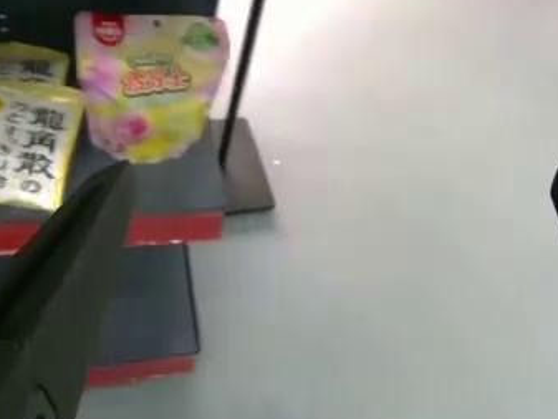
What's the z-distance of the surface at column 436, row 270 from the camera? 1435 mm
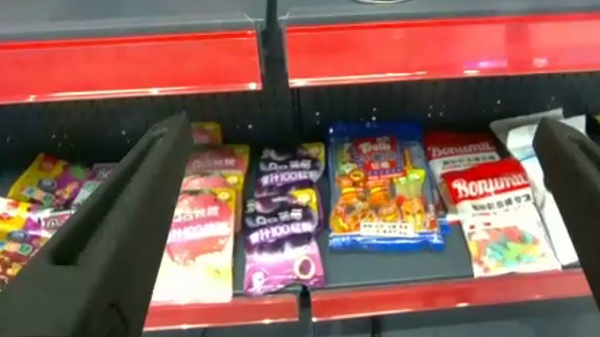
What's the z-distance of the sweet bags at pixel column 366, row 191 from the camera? 652 mm
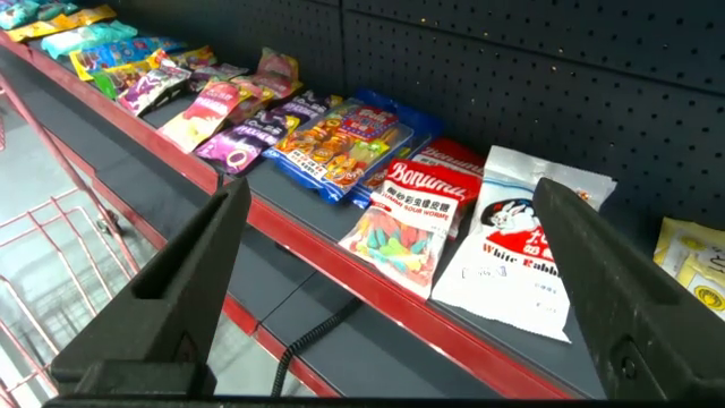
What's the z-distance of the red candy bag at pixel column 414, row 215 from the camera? 462 mm
